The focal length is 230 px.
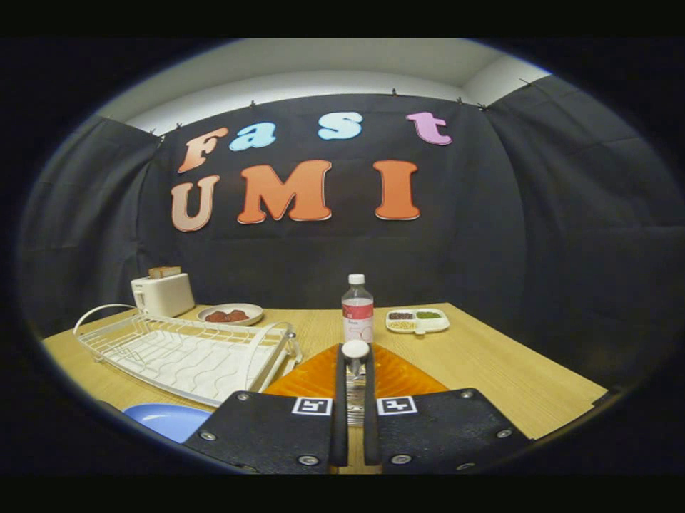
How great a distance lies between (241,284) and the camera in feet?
2.597

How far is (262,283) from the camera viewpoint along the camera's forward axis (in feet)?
2.573

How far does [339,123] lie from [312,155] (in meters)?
0.237

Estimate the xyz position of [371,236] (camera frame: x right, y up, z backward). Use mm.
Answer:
(93, 86, -748)

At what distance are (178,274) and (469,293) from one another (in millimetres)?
1008

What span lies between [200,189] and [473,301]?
121.6 cm

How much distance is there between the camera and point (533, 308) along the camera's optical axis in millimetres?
605

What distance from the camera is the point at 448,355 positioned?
1.070ft

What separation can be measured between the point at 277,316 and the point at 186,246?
57.8cm

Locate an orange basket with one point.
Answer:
(313, 377)

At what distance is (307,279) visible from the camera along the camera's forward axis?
2.528ft

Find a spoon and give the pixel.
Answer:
(354, 356)

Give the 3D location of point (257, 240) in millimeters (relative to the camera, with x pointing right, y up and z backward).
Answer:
(-295, 78, -776)

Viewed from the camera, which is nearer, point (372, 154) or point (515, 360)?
point (515, 360)

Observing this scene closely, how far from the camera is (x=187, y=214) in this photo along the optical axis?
0.798 m

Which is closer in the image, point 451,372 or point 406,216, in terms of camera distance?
point 451,372

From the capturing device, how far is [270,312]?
2.124 ft

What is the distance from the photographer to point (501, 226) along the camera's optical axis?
2.300 ft
